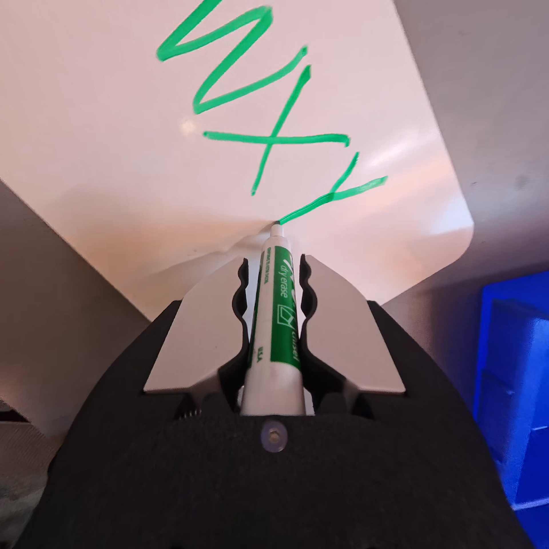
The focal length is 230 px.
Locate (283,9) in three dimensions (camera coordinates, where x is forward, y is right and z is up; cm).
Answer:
(11.7, 0.5, 13.5)

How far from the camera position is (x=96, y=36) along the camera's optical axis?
116 mm

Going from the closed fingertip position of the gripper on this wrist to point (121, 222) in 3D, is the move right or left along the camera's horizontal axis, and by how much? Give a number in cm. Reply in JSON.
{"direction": "left", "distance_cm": 9.7}

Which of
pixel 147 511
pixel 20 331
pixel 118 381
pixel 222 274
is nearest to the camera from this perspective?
pixel 147 511

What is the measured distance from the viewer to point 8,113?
0.407ft

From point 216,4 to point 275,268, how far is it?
13.6 centimetres

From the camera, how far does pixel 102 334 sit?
17.4 centimetres

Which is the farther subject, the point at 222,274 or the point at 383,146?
the point at 383,146

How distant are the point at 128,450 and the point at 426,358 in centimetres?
8.1

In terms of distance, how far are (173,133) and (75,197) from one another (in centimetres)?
7.2

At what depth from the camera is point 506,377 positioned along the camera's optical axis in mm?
158

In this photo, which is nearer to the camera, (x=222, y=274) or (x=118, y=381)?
(x=118, y=381)

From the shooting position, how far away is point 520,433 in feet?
0.540

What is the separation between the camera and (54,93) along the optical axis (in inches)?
4.83

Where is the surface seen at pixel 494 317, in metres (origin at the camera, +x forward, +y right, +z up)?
(0.155, 0.148, -0.029)

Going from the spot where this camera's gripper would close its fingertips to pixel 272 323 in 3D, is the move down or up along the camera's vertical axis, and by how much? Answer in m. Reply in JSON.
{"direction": "down", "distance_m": 0.025}

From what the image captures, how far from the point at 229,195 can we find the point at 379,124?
10.0 centimetres

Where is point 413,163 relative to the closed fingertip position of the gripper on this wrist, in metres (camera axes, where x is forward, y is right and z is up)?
(0.002, 0.088, 0.063)

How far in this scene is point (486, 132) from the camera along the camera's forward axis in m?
0.144

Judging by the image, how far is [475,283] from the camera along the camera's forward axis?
0.180m

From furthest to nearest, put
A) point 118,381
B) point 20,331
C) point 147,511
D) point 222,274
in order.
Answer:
point 20,331, point 222,274, point 118,381, point 147,511

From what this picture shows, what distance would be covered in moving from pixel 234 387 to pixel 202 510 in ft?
0.108

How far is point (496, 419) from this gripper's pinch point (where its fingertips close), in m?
0.208

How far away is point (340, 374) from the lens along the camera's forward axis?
0.216ft

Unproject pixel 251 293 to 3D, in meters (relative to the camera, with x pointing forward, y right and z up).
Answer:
(0.170, -0.017, -0.014)

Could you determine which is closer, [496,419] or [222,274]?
[222,274]

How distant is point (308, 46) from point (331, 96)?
2.6 cm
